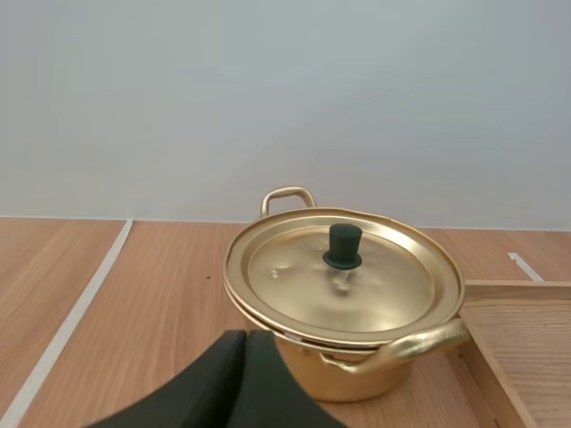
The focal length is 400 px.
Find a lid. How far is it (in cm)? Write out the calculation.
Location: (331, 276)
Edges: (233, 240), (454, 316)
Span in pixels = sqrt((454 - 233)^2 + (316 - 240)^2) = 234 px
Actual span ≈ 16.6 cm
Depth = focal length * actual span / span in pixels = 400 * 16.6 / 234 = 28.4 cm
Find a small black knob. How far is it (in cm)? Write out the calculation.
Location: (343, 257)
Edges: (342, 223), (342, 269)
Span in pixels = 269 - 223 = 46 px
Actual span ≈ 3.2 cm
Depth = focal length * actual span / span in pixels = 400 * 3.2 / 46 = 27.8 cm
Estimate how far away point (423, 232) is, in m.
0.502
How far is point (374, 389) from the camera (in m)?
0.265
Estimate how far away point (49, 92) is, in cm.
40.6
